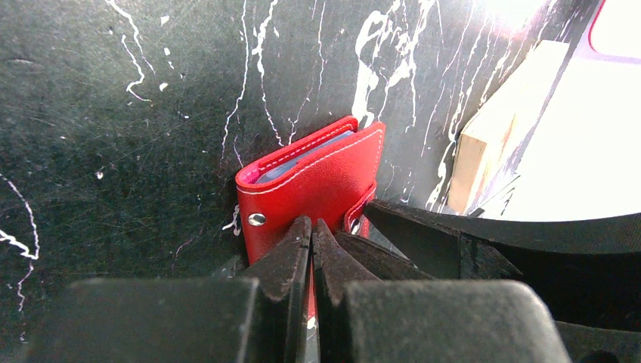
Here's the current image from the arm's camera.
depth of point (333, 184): 0.148 meters
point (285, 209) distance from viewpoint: 0.130 meters
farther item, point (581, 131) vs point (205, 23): Point (581, 131)
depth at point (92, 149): 0.083 meters
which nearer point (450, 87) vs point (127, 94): Point (127, 94)
